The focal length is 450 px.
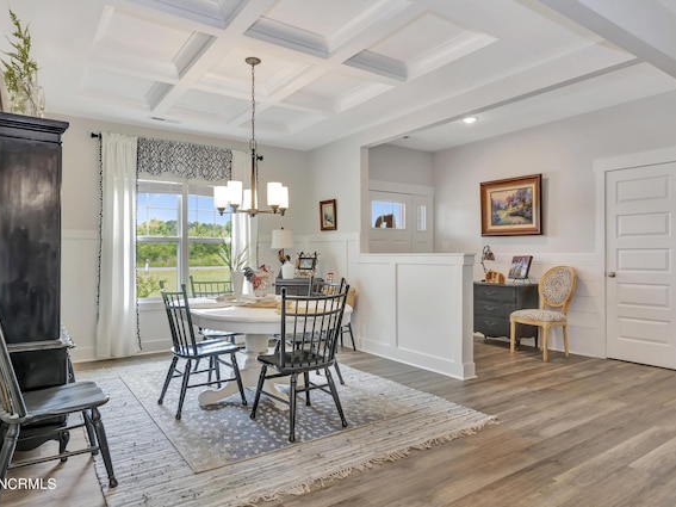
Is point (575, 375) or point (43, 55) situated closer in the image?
point (43, 55)

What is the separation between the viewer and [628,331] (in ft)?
15.4

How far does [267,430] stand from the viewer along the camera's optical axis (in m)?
2.86

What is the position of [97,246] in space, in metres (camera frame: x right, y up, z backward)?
(-2.60, 0.08, -4.79)

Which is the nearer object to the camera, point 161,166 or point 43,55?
point 43,55

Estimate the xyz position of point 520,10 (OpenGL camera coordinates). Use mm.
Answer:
(1117, 1490, -2754)

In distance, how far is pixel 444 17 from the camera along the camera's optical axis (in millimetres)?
2782

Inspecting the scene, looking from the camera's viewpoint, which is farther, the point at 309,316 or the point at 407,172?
the point at 407,172

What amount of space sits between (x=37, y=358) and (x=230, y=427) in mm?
1198

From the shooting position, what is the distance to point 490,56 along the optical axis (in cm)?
337

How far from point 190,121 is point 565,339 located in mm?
4764

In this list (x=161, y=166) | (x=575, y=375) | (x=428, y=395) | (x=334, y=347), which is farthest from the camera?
(x=161, y=166)

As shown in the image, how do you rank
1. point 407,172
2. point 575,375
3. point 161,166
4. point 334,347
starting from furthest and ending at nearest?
point 407,172, point 161,166, point 575,375, point 334,347

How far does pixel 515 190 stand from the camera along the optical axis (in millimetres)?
5671

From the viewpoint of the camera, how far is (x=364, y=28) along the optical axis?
9.79 feet

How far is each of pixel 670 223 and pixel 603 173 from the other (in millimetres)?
830

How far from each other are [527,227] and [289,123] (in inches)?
126

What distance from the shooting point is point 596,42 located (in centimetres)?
308

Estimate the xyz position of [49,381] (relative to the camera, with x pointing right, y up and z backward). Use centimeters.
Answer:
(-158, -70, -241)

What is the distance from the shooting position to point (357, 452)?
8.37 feet

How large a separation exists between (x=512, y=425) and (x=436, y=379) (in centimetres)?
107

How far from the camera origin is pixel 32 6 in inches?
105

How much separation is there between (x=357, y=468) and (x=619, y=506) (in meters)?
1.22
